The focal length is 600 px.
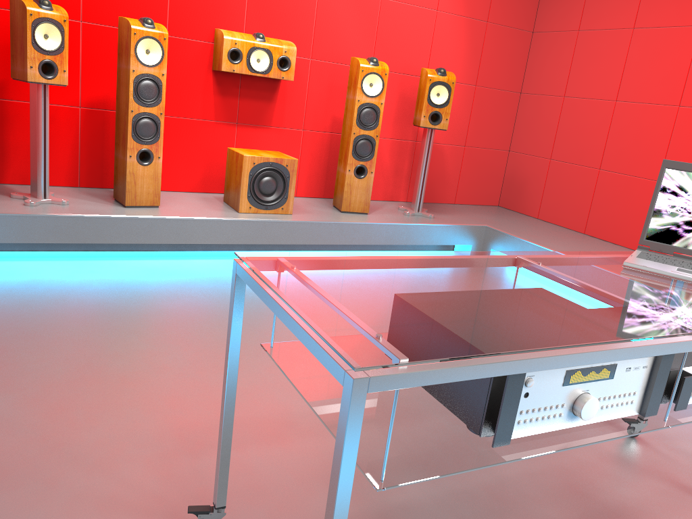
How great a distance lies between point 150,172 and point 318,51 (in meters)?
1.58

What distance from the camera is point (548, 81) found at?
4927 mm

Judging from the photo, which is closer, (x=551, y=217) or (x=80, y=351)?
(x=80, y=351)

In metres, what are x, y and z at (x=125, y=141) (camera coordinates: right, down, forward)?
(-1.24, -0.66, 3.38)

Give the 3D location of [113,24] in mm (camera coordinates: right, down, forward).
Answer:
(-1414, -1430, 3651)

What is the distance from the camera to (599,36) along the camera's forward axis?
4.49m

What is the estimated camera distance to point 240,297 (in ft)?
4.15

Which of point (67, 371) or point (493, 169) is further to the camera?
point (493, 169)

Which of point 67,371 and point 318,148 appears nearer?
point 67,371

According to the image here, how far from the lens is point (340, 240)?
3.90m

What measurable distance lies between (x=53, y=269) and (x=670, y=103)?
392 cm

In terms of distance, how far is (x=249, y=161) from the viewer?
144 inches

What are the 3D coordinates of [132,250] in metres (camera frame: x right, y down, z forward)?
(-1.25, -0.05, 3.51)

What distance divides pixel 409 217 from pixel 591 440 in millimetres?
3301

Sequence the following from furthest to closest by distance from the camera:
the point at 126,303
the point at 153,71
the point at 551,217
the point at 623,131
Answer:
the point at 551,217, the point at 623,131, the point at 153,71, the point at 126,303

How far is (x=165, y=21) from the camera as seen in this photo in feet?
12.4

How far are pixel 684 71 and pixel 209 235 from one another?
3218 mm

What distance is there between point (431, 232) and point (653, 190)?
153cm

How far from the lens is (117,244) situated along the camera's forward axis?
3464mm

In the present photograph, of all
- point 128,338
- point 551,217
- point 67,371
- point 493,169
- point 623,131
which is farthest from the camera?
point 493,169

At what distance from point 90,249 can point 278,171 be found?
119 cm

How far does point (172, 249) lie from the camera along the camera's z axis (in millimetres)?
3619

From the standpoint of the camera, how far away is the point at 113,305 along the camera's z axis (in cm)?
269
